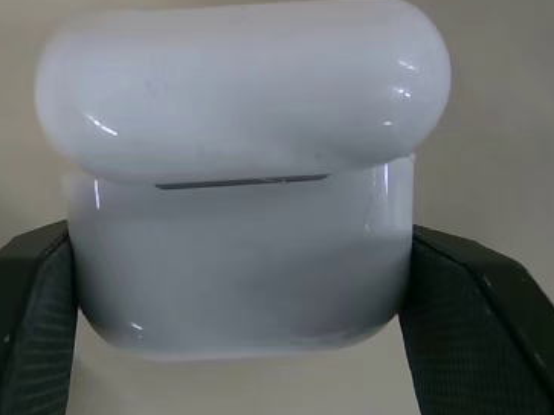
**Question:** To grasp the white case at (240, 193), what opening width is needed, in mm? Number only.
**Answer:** 48

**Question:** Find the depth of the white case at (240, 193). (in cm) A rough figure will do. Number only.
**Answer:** 8

